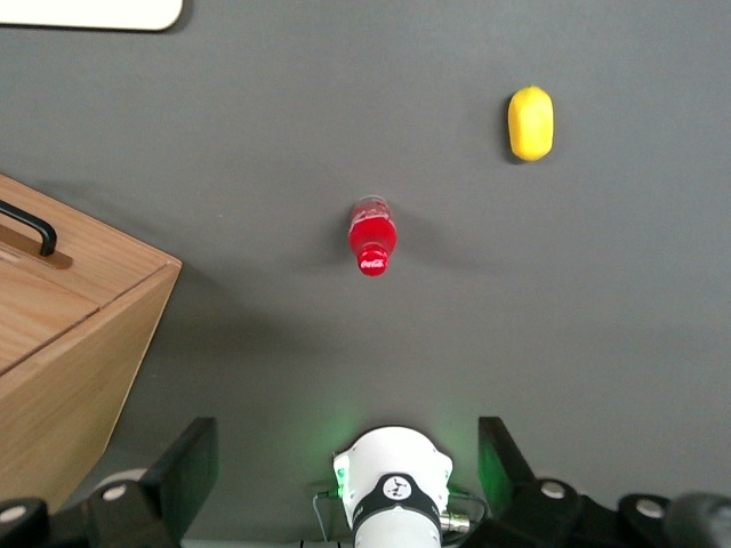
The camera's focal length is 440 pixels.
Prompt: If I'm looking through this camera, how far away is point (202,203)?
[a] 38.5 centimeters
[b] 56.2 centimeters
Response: b

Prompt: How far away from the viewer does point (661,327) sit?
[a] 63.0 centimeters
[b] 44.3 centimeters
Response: a

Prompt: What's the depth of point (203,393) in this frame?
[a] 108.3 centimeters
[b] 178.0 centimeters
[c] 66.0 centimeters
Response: c

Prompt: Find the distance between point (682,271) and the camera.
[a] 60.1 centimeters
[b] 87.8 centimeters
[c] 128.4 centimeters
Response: a

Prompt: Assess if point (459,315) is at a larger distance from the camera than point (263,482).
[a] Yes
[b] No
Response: b

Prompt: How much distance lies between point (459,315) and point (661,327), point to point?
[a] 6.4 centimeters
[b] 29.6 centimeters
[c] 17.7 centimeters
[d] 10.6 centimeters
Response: b

